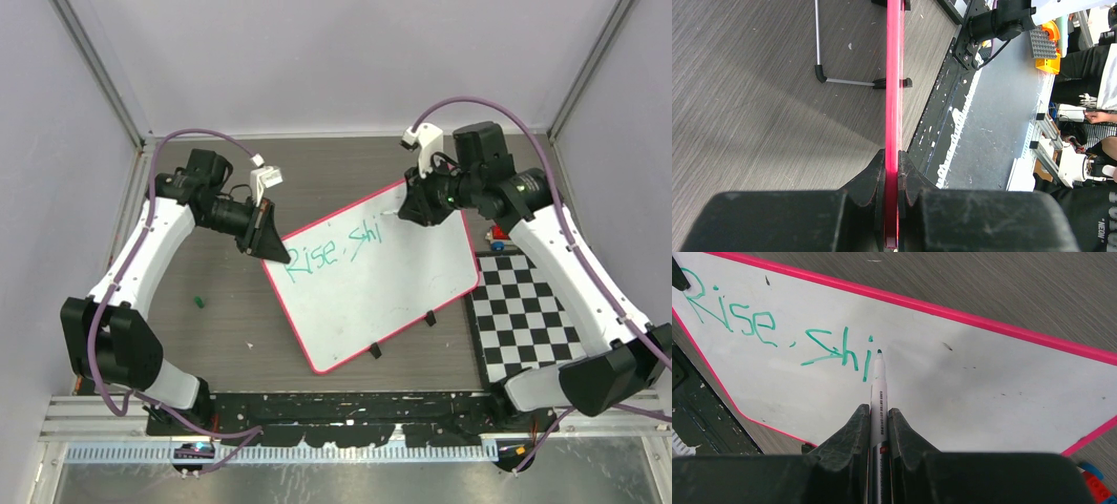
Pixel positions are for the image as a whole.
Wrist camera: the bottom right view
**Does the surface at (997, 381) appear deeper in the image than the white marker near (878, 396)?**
Yep.

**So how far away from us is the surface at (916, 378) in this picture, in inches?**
Estimated at 8.5 in.

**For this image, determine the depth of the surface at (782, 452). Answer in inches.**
About 16.9 in.

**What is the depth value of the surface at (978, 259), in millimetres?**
The depth is 409 mm.

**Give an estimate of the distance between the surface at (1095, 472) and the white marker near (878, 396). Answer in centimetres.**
I get 37.8 cm.

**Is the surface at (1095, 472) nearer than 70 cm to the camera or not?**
Yep.

